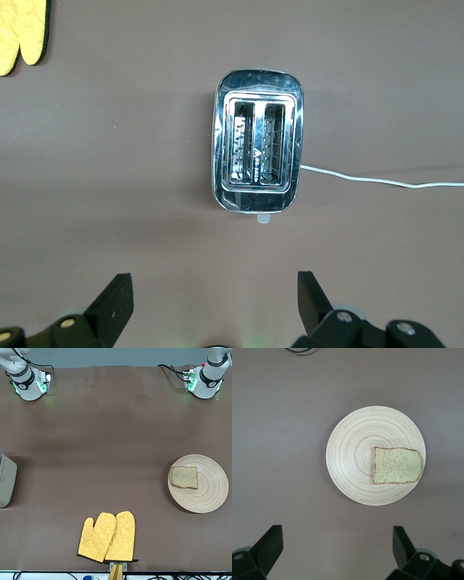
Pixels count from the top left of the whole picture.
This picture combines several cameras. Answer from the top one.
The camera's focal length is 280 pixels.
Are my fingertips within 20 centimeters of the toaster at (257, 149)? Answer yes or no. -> No.
